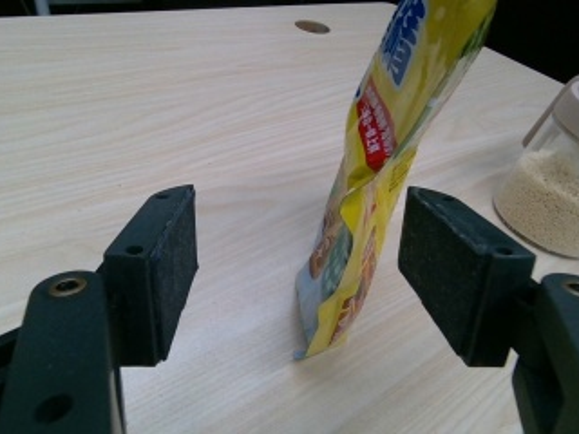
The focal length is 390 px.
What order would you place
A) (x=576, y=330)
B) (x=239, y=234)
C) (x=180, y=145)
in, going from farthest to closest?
1. (x=180, y=145)
2. (x=239, y=234)
3. (x=576, y=330)

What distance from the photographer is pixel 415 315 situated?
0.219 meters

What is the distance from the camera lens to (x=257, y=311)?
0.202m

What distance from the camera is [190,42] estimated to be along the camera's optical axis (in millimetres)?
432

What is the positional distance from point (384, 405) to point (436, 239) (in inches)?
4.67

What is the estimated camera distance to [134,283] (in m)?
0.074

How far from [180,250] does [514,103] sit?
496mm

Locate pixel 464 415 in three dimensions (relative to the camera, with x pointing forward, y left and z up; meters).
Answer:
(0.184, -0.080, -0.092)

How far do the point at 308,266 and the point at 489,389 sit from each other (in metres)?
0.106

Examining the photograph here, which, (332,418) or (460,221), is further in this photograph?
(332,418)

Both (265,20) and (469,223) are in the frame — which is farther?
(265,20)

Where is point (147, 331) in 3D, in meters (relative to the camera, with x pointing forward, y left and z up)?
(0.077, 0.028, -0.023)

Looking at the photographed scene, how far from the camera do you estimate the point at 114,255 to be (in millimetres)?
73

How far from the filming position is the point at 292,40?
0.489 m

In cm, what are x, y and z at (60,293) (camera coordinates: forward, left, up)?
(6.8, 4.1, -1.4)

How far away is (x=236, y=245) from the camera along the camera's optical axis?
23.2 cm

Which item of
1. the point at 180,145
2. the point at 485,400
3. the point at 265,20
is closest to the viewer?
the point at 485,400

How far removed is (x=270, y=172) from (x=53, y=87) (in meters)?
0.201

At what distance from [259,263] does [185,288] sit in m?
0.130

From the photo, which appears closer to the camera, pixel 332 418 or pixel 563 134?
pixel 332 418

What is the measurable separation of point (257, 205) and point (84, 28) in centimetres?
32.0

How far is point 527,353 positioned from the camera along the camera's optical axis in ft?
0.244

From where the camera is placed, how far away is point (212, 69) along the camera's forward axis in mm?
393
